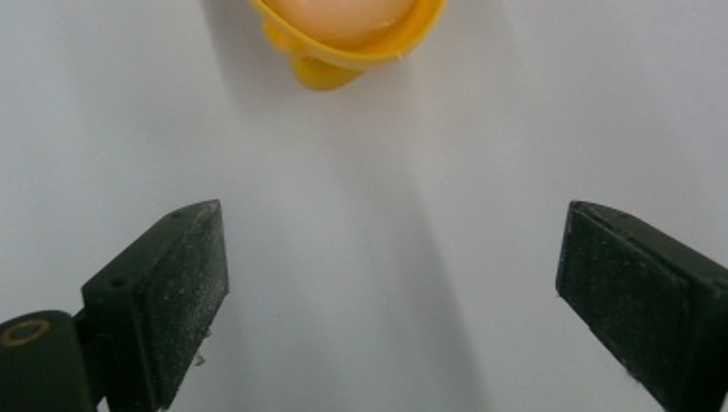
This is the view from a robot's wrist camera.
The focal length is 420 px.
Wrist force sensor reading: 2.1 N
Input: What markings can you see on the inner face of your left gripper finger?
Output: The dark inner face is covered in pale specks and scuffs.
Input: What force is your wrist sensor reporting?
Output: My wrist sensor is reporting a force of 2.1 N.
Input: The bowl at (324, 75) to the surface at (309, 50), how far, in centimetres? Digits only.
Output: 3.3
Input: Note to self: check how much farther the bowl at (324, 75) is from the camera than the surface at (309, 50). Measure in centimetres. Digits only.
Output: 3.3
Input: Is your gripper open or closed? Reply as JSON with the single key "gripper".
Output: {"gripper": "open"}
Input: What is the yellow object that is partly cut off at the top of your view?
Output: A small yellow cup-like holder
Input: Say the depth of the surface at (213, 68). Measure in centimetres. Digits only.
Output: 17.2
